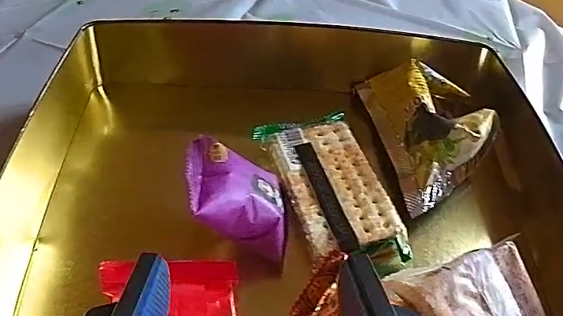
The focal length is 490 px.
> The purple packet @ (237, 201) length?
5.5 centimeters
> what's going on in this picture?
a gripper is reaching over a shiny gold tin holding a few wrapped snacks, on a whitish cloth.
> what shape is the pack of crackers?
a flat rectangle
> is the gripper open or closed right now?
it's open
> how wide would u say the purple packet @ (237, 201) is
3.8 centimeters
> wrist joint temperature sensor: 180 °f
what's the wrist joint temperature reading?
the wrist joint temperature reads 180 °f.
